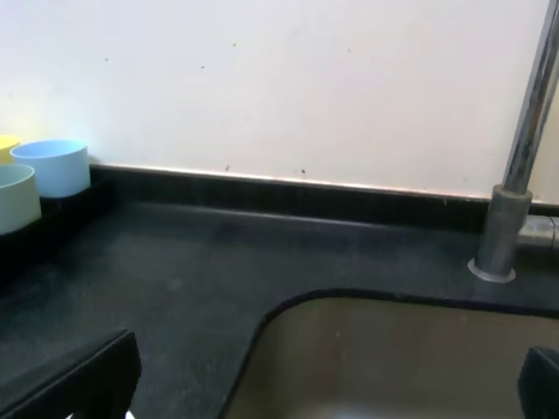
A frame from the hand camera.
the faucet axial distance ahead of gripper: 264 millimeters.
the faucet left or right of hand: Right.
